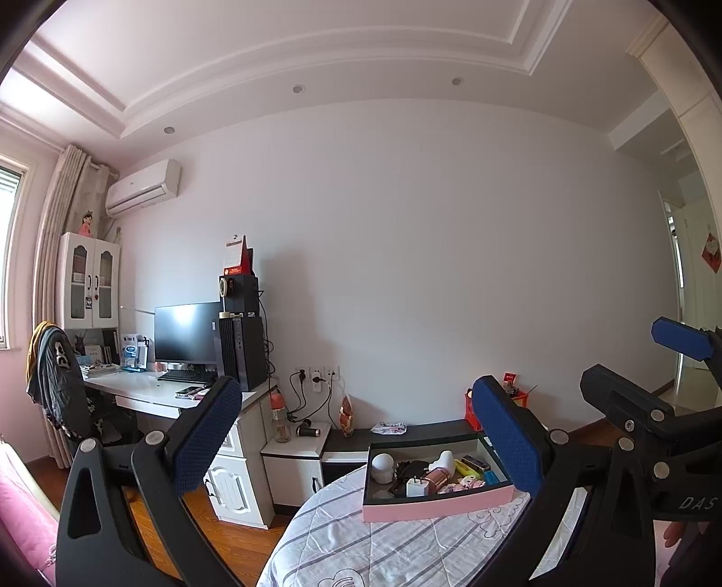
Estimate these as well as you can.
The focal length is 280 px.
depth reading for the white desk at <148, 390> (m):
1.1
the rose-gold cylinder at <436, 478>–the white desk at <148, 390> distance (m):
1.4
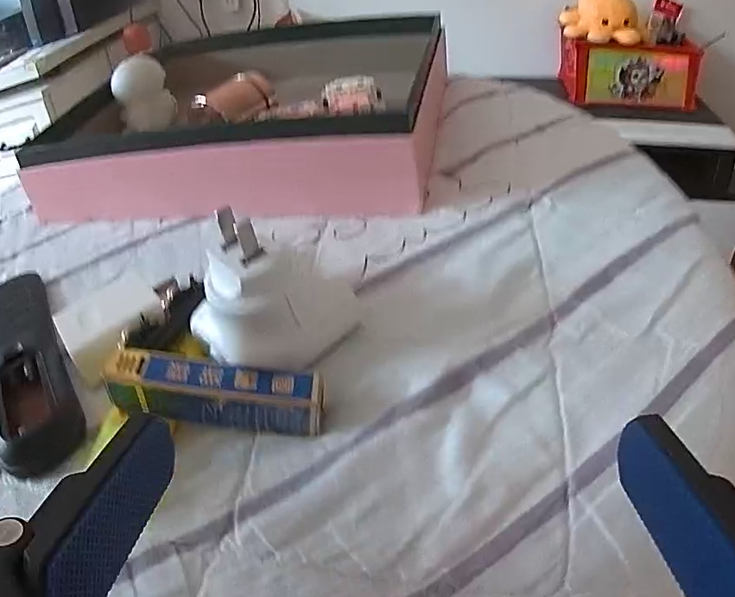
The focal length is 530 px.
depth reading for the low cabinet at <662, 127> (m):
1.0
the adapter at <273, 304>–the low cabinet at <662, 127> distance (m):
1.1
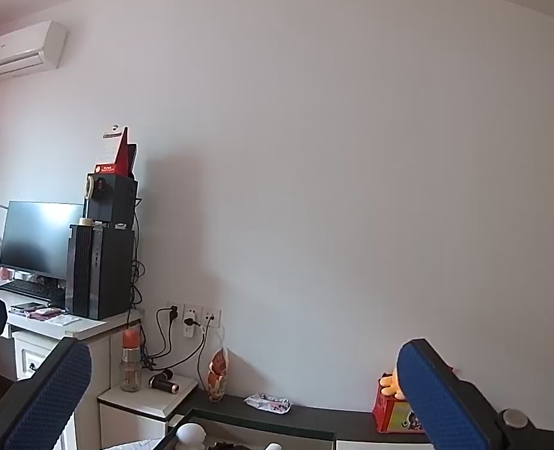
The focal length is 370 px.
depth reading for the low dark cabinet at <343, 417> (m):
1.4
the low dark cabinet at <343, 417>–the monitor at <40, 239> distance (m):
1.6
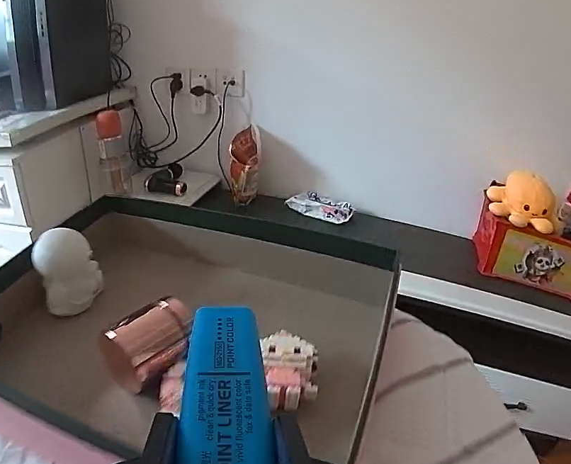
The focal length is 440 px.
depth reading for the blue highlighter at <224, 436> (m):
0.1
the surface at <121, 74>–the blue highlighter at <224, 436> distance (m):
1.4
